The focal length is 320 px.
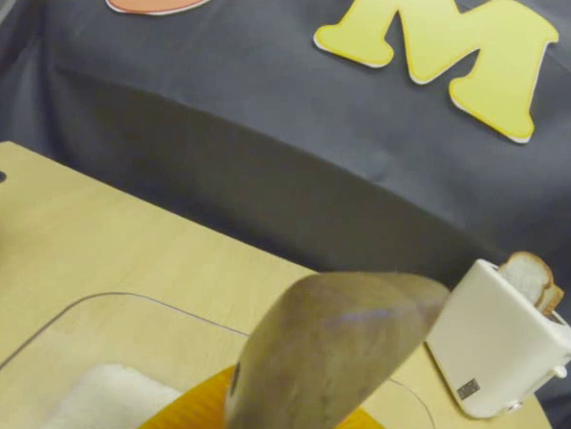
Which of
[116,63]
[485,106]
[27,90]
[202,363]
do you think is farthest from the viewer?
[27,90]

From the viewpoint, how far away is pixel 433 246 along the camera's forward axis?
0.453 metres

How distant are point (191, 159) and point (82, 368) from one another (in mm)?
391

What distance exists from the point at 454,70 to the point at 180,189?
48.6cm

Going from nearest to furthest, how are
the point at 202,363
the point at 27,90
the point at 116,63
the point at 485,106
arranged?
the point at 202,363 < the point at 485,106 < the point at 116,63 < the point at 27,90

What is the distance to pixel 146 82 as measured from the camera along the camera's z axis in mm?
455

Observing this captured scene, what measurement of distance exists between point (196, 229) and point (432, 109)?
0.402 metres

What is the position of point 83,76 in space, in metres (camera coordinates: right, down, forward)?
(-0.376, -0.322, 0.469)

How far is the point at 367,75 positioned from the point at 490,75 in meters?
0.194

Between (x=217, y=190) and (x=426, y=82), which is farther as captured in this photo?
(x=217, y=190)

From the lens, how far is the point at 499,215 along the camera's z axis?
405 millimetres

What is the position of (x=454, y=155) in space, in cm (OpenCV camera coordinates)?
(24.0, -10.2, 40.3)

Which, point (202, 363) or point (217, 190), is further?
point (217, 190)

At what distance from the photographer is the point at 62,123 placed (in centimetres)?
51.7

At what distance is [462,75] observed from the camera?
371mm

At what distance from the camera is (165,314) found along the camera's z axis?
270 mm

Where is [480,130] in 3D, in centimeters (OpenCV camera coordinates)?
(28.1, -14.6, 38.4)

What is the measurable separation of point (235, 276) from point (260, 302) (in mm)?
55

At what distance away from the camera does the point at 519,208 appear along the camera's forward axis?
0.392 m

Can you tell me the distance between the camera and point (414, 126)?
408 mm

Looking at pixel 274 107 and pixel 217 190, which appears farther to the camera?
pixel 217 190

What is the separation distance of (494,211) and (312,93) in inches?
12.97

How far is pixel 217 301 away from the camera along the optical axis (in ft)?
1.061
